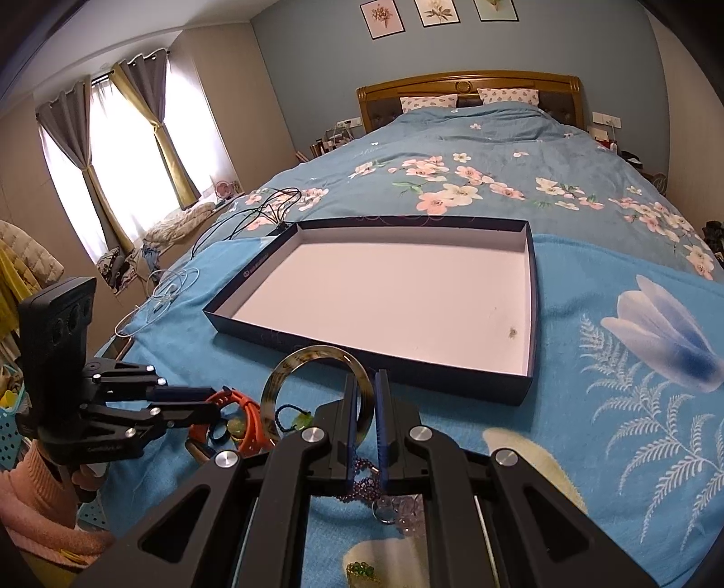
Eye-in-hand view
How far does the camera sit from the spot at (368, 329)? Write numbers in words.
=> two hundred twenty-four millimetres
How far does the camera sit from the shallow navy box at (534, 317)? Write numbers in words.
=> one hundred fifty-five millimetres
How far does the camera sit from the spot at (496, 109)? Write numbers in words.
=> one thousand two hundred fifty-one millimetres
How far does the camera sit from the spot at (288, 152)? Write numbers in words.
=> two thousand five hundred twelve millimetres
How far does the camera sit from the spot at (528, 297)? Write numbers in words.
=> one hundred ninety-six millimetres
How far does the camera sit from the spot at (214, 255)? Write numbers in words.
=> four hundred sixty millimetres
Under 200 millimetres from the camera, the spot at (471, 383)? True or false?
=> true
